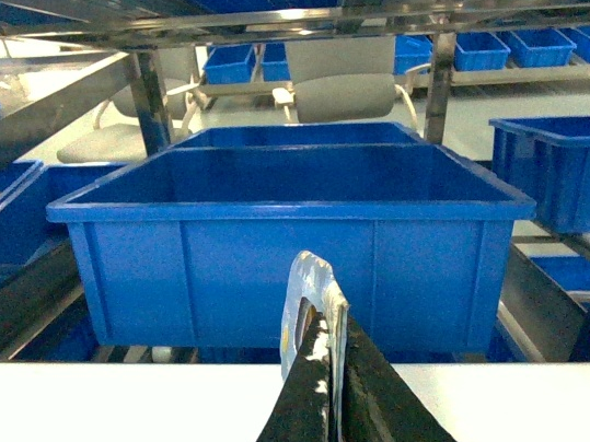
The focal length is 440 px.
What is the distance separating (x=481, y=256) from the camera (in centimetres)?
41.8

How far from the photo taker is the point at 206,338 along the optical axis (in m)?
0.478

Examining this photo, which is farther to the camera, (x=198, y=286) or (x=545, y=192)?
(x=545, y=192)

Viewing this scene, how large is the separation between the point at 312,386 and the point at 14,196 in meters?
1.241

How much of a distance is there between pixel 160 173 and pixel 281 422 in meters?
0.685

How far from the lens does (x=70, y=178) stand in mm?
1224

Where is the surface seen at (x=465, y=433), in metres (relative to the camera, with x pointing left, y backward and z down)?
(-0.129, -0.330, 0.162)

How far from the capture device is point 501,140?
0.964 meters

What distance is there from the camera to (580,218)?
30.00 inches

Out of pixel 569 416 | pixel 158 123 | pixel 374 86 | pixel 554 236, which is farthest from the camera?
pixel 374 86

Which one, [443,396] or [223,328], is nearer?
[443,396]

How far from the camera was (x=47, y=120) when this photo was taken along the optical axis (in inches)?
26.63

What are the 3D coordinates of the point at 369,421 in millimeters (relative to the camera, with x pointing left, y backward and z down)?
(-12, -72, 33)

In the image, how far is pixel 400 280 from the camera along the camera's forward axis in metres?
0.435

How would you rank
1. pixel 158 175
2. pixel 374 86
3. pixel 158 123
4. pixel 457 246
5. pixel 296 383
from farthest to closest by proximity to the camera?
1. pixel 374 86
2. pixel 158 123
3. pixel 158 175
4. pixel 457 246
5. pixel 296 383

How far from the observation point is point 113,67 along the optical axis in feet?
2.915

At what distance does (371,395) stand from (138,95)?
106.1 cm

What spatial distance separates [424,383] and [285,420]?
0.336 metres

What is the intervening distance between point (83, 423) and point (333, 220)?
273 millimetres

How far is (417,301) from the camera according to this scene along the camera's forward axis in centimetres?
44.3

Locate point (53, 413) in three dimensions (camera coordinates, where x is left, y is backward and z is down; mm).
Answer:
(203, -363, 162)

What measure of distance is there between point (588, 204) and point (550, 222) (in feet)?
0.215

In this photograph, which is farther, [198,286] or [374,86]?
[374,86]
